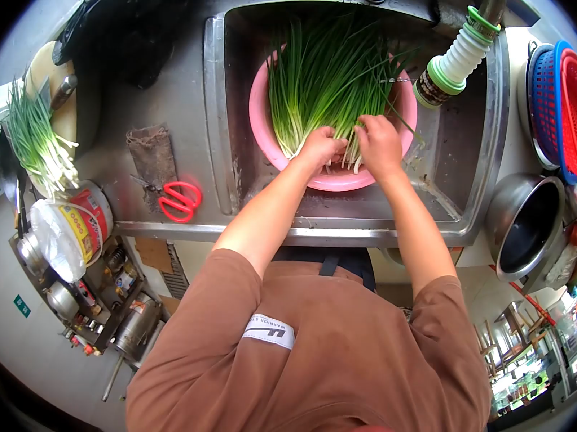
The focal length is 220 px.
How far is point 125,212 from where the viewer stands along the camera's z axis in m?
0.528

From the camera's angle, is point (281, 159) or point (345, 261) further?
point (345, 261)

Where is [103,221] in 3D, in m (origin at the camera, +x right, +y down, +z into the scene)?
(-0.481, 0.011, 0.430)

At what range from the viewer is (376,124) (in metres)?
0.351

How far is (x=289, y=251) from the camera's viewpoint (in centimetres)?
59.8

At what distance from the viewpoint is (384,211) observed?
17.86 inches

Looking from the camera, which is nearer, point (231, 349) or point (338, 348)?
point (231, 349)

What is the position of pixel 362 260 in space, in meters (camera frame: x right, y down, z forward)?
(0.208, 0.126, 0.597)

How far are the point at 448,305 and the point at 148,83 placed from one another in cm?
61.9

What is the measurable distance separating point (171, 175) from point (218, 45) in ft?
0.855

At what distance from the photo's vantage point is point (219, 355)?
175 mm

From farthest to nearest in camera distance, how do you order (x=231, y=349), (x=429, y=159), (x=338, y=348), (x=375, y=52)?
(x=429, y=159) > (x=375, y=52) > (x=338, y=348) > (x=231, y=349)

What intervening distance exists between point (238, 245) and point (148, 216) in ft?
1.357

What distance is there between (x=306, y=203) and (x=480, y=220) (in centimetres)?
43.9

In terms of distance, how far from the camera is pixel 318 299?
297 mm

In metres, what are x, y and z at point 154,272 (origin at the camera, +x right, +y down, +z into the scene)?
(-1.249, 0.515, 1.747)

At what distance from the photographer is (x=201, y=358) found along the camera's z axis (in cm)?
16.7

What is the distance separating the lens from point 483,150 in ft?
1.051

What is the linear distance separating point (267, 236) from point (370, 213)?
23.4 centimetres

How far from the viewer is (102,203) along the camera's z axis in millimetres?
427

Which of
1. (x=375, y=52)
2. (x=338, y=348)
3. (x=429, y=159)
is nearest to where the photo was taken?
(x=338, y=348)

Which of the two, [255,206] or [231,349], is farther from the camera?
[255,206]

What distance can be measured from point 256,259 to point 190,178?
22.5 cm
